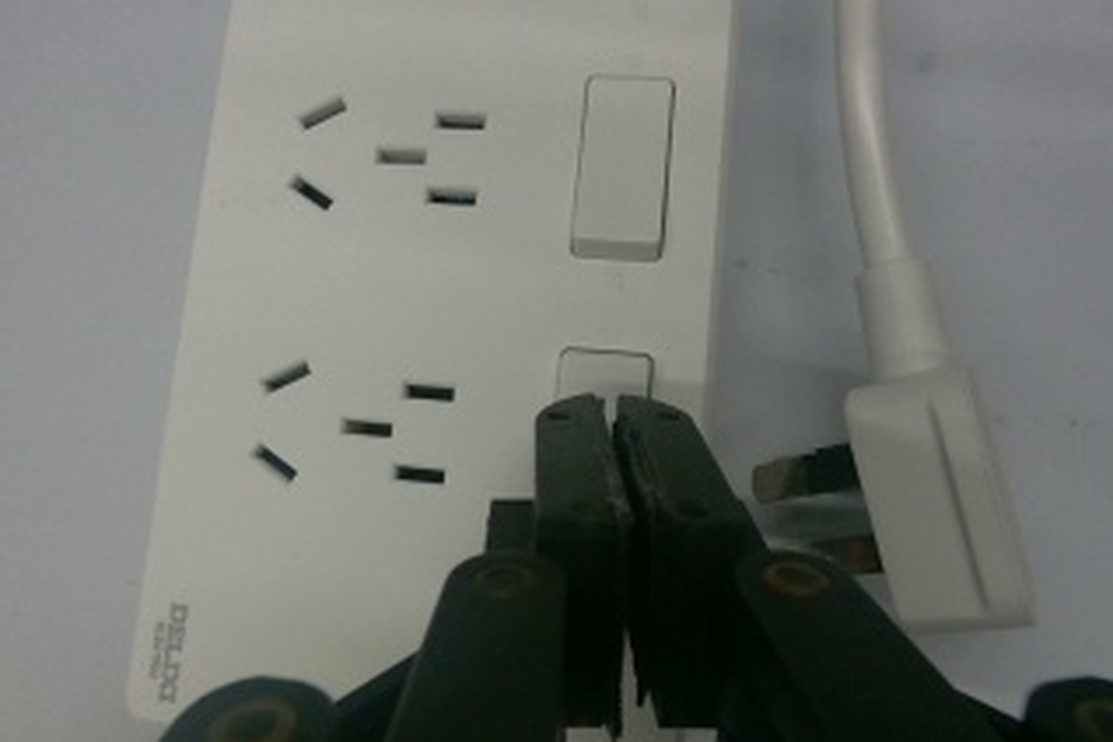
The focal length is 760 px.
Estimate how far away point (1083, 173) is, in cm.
13.4
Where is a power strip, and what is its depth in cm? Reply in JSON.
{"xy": [456, 250], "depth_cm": 11.9}
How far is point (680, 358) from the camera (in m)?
0.113
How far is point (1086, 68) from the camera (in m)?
0.136
